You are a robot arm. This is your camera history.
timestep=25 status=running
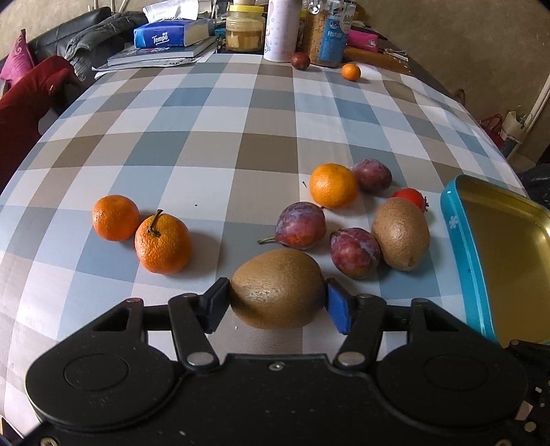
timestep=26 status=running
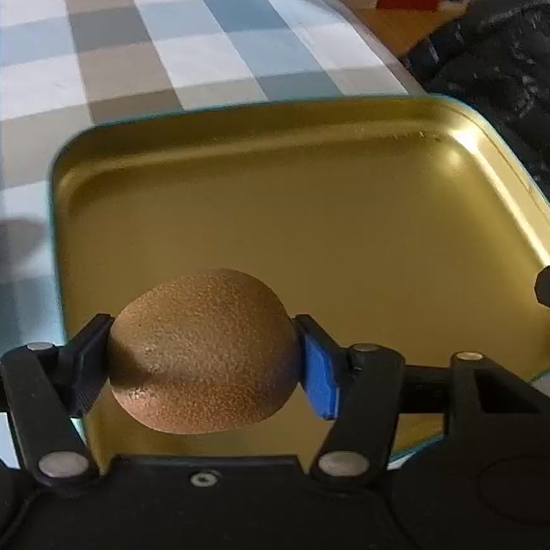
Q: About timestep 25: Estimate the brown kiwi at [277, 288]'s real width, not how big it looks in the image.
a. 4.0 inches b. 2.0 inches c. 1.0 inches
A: b.
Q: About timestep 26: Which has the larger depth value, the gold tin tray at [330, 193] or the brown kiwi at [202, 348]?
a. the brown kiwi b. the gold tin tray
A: b.
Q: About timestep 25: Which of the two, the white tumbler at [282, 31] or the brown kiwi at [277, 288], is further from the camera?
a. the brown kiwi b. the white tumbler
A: b.
